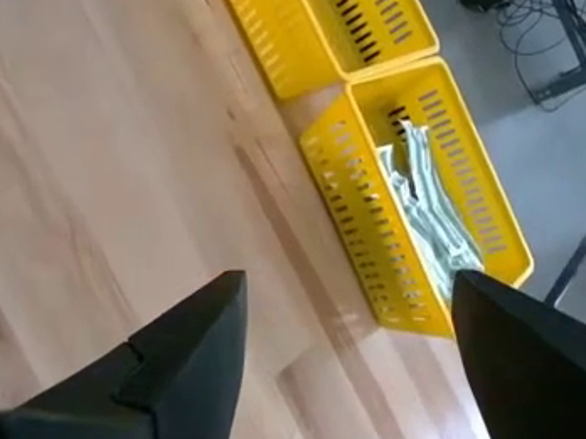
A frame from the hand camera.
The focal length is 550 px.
[request] Report the depth difference of the point at column 85, row 73 with respect to the point at column 155, row 387. Use inches. Reply in plain English.
[reply] Just about 7.2 inches.
[request] Report the depth difference of the point at column 455, row 190 with respect to the point at column 61, row 175. Use inches. Reply in plain English.
[reply] Just about 5.4 inches.
[request] Report the depth difference of the point at column 541, row 27 with respect to the point at column 458, row 37. Use inches. Reply in plain English.
[reply] Just about 16.7 inches.
[request] How far is the point at column 372, row 113 from where the picture was taken? Use inches. Reply in plain English.
[reply] Its depth is about 14.5 inches.
[request] Give me the direct distance from the point at column 458, row 37 to the point at column 61, row 175. Use inches. Reply in plain English.
[reply] Straight line: 96.3 inches.
